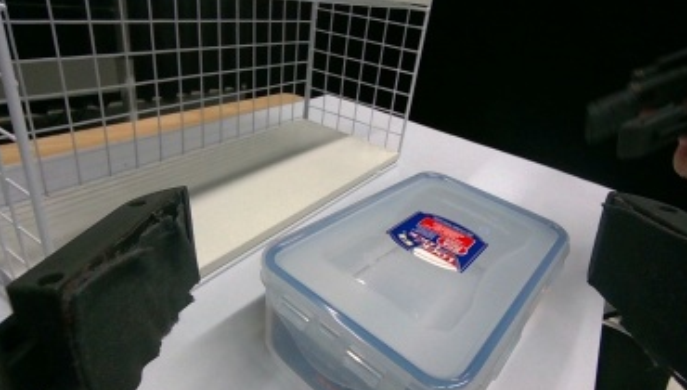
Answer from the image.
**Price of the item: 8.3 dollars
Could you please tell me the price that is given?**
8.3 dollars

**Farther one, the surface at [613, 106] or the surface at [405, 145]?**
The surface at [405, 145].

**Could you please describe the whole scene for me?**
A clear plastic container with a blue-edged lid and a red and blue label sits on a white surface, with black gripper fingers on either side of it. Behind it to the left stands a white wire-grid rack with a pale base. The background is mostly dark, and another dark object is partly visible at the upper right.

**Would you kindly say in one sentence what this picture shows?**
The picture shows a lidded see-through plastic container on a white table between two black gripper fingers, next to a white wire rack.

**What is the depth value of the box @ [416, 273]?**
8.7 in.

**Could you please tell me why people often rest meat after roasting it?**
Resting lets the meat hold on to more of its juices when it is sliced.

